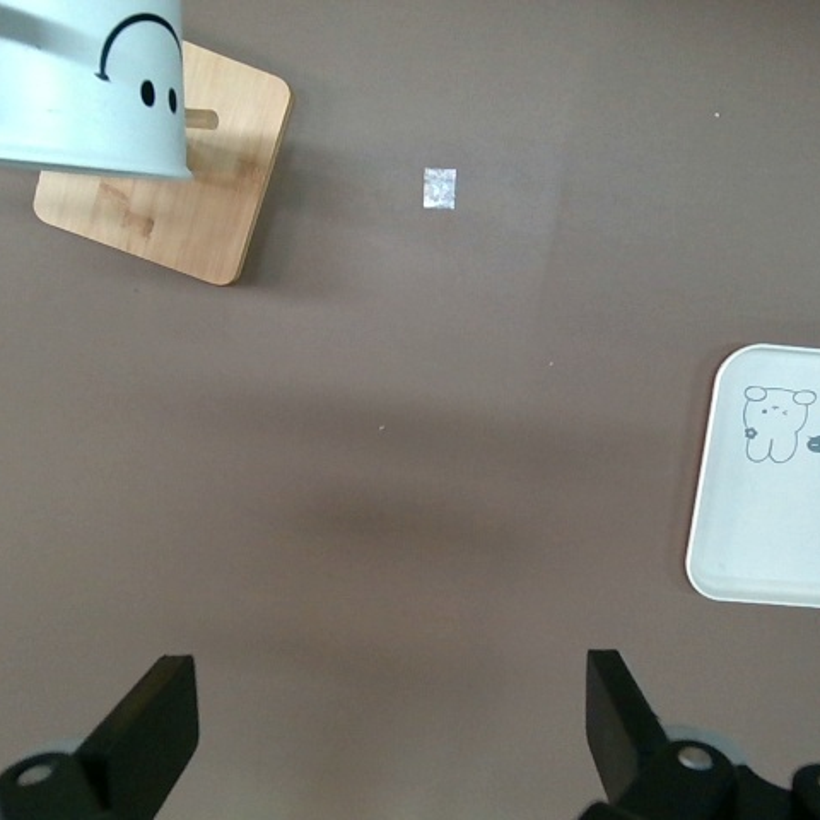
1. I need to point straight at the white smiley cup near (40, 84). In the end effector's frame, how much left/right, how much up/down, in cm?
12.7 centimetres left and 17.1 centimetres up.
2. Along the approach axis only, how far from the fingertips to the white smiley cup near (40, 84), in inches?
3.0 inches.
